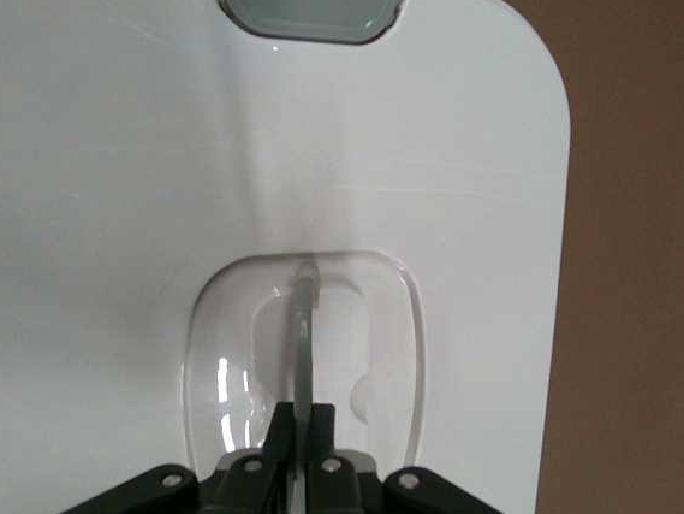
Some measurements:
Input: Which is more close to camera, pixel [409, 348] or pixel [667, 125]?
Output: pixel [409, 348]
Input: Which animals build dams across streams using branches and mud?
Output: Beavers
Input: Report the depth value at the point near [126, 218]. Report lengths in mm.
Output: 183
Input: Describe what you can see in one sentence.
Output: My black gripper is over a glossy white surface with a rounded corner and a rounded recessed panel, with a thin grey strip between the fingers, a grey-green inset at the top and a plain brown area to the right.
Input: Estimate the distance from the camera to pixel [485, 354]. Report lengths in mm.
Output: 249
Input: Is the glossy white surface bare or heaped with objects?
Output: It is mostly bare.
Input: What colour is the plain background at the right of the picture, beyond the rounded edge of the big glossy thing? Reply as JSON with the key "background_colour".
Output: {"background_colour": "brown"}
